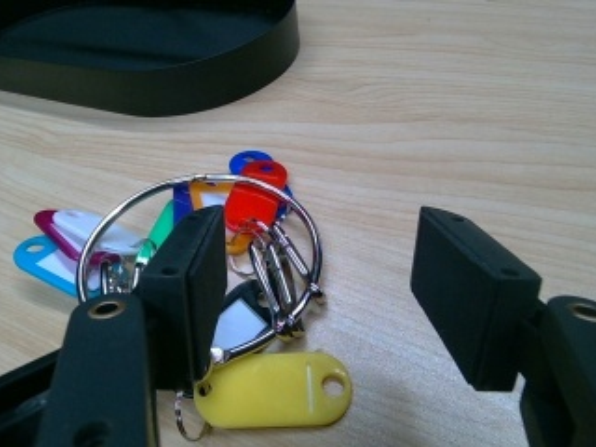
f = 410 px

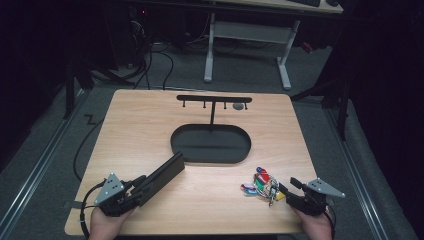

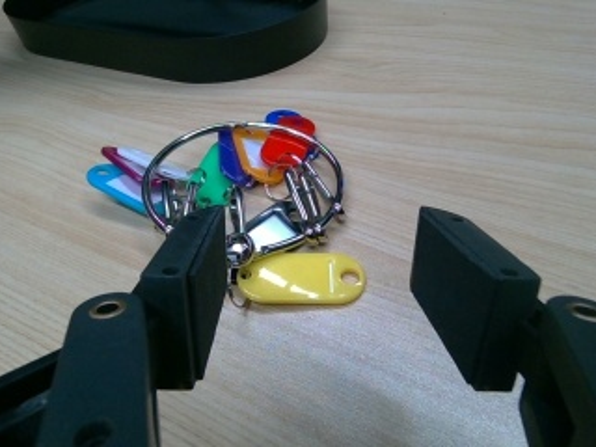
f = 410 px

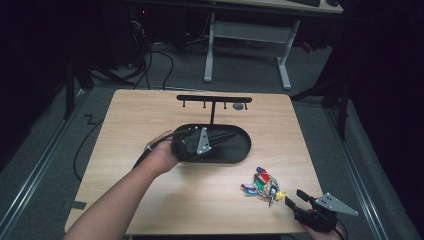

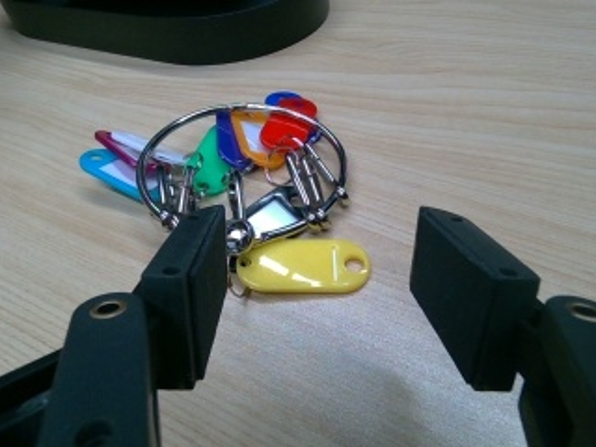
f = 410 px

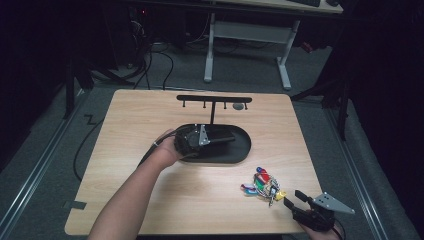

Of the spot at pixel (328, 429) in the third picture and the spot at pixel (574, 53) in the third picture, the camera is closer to the spot at pixel (328, 429) in the third picture.
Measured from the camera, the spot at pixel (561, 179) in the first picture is 17 centimetres away.
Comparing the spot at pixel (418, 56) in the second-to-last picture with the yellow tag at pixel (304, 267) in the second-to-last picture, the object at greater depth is the spot at pixel (418, 56) in the second-to-last picture.
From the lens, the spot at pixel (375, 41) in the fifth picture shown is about 26 centimetres away.
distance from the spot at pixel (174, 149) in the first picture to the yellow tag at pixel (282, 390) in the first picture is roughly 14 centimetres
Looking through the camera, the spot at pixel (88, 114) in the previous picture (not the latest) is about 23 centimetres away.
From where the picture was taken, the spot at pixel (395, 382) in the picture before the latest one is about 12 centimetres away.
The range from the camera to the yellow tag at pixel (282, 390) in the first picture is 12 centimetres.
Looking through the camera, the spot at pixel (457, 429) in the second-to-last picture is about 11 centimetres away.
